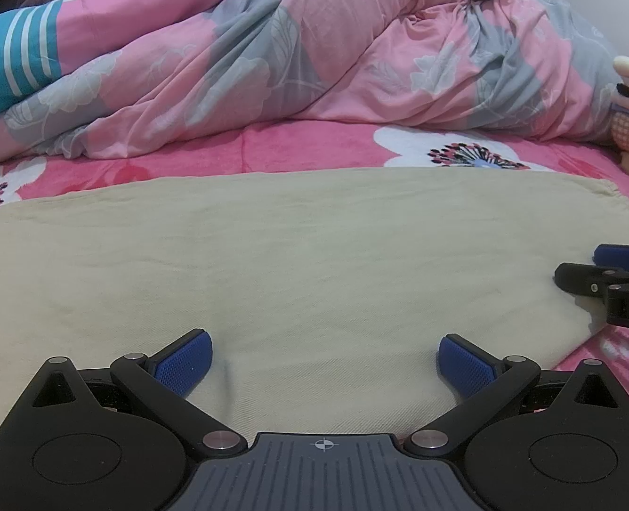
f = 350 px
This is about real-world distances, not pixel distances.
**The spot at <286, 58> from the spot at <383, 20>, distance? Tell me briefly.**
About 17 cm apart.

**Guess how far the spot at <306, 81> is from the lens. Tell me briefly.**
Looks like 38 cm.

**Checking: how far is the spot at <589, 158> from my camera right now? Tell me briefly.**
43 cm, roughly.

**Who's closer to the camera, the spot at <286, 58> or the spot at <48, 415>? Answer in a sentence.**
I'd say the spot at <48, 415>.

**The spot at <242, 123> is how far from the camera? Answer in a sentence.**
It's roughly 37 cm from the lens.

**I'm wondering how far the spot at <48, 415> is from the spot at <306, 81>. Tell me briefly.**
Just about 40 cm.

